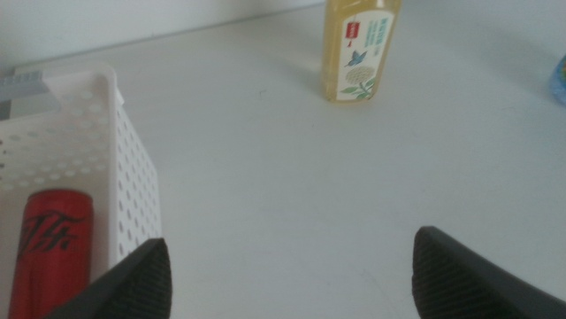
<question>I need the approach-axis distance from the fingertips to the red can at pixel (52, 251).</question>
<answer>Around 16.8 cm.</answer>
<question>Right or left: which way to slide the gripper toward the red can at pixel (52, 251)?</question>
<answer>Left.</answer>
